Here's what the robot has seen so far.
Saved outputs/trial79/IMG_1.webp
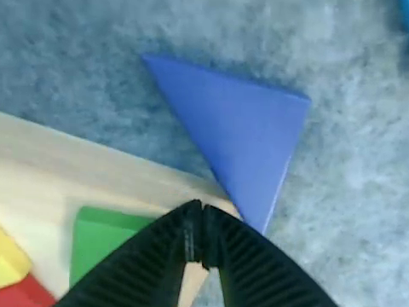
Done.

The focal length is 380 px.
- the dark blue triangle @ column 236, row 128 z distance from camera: 107 millimeters
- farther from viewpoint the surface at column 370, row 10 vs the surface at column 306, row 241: the surface at column 306, row 241
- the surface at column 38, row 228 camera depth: 140 millimeters
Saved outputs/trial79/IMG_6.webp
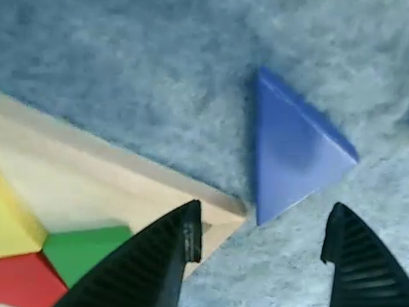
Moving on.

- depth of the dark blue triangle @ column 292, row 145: 123 millimeters
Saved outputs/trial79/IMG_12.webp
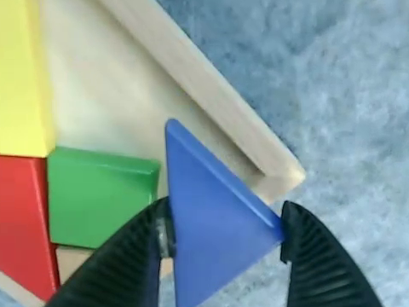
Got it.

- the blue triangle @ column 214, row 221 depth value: 111 millimeters
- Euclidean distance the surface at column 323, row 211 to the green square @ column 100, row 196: 78 millimeters
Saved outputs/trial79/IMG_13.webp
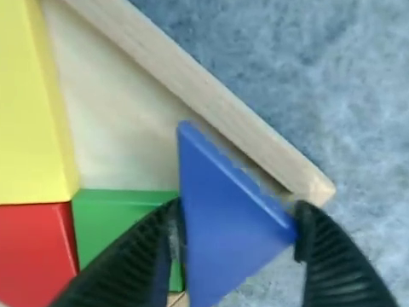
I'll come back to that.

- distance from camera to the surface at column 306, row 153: 122 millimeters
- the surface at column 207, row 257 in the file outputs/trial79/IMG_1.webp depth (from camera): 113 millimeters
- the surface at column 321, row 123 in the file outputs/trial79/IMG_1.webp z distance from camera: 114 millimeters
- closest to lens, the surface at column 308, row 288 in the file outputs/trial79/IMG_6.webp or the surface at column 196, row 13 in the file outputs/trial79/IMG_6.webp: the surface at column 196, row 13 in the file outputs/trial79/IMG_6.webp
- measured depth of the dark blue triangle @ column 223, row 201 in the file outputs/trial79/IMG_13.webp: 109 millimeters
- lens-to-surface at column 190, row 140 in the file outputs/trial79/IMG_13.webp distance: 104 millimeters
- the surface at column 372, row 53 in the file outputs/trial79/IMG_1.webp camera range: 103 millimeters
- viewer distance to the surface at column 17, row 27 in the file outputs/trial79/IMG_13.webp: 107 millimeters
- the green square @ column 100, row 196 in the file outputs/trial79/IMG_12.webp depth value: 131 millimeters
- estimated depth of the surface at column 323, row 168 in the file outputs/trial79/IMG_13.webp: 123 millimeters
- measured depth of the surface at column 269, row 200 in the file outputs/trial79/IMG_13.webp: 109 millimeters
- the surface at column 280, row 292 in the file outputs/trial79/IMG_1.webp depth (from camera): 88 millimeters
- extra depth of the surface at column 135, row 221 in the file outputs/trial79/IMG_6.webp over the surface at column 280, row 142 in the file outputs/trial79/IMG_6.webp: 38 millimeters
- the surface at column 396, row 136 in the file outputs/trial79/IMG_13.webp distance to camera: 117 millimeters
